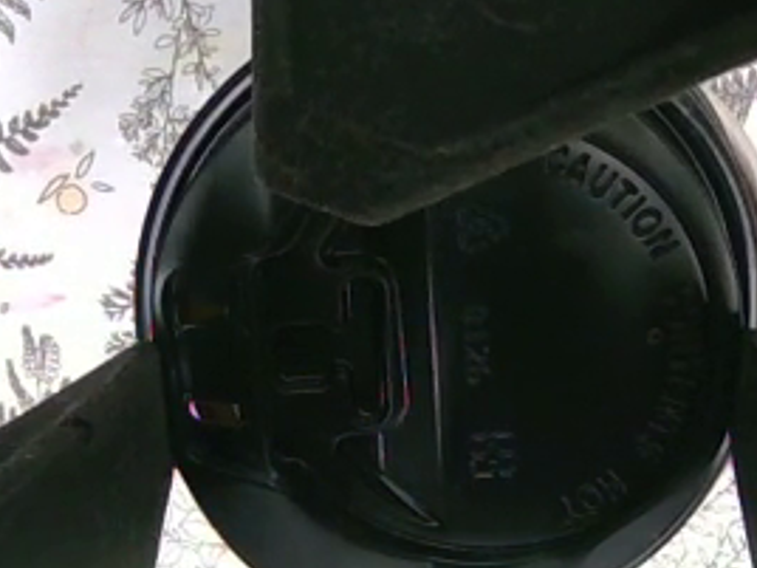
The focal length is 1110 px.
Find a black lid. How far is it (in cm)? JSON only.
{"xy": [450, 416], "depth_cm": 14.0}
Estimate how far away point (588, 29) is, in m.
0.077
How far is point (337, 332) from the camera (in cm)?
13.8
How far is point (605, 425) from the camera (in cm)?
14.2
